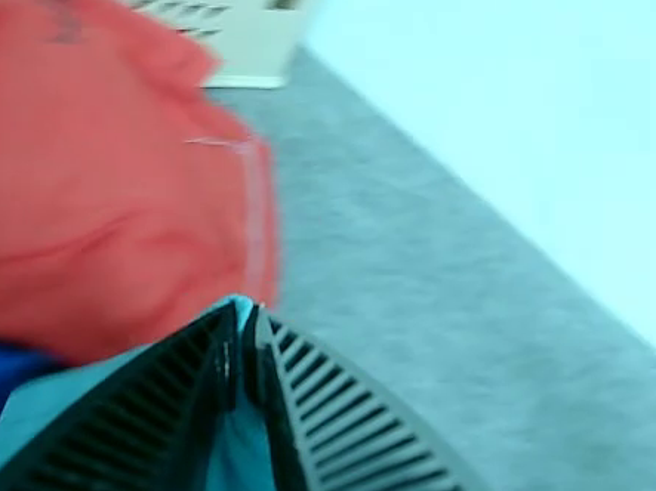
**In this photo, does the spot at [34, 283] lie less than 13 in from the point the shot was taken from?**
yes

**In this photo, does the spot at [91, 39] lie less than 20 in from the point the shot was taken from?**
yes

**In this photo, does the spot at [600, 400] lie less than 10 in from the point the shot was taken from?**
no

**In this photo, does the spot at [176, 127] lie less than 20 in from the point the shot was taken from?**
yes

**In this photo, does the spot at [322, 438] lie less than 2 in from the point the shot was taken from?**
no

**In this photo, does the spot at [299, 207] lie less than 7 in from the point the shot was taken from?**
no

